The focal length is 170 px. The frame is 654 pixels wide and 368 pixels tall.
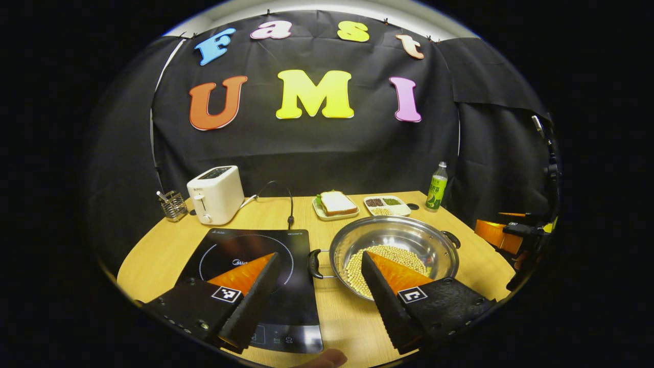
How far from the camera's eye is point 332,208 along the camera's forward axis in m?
0.508

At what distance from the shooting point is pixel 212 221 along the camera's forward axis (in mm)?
405

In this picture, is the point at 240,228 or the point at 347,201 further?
the point at 347,201

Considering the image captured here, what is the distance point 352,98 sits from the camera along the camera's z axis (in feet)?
2.127

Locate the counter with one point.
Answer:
(327, 326)

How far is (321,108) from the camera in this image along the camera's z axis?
0.654m

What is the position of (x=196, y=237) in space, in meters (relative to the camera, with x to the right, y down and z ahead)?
(-0.381, 0.171, 0.344)

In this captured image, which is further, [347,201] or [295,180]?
[295,180]

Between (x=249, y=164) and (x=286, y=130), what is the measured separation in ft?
0.770

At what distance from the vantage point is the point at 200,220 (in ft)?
1.307

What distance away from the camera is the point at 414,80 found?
0.609 m

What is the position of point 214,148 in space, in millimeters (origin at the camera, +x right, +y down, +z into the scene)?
(-507, -194, 596)

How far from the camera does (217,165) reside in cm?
62.2

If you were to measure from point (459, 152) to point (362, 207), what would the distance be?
719 mm

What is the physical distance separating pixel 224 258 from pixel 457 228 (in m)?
0.653

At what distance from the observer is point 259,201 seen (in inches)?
24.44

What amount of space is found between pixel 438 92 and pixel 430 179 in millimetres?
596

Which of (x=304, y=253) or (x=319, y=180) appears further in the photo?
(x=319, y=180)
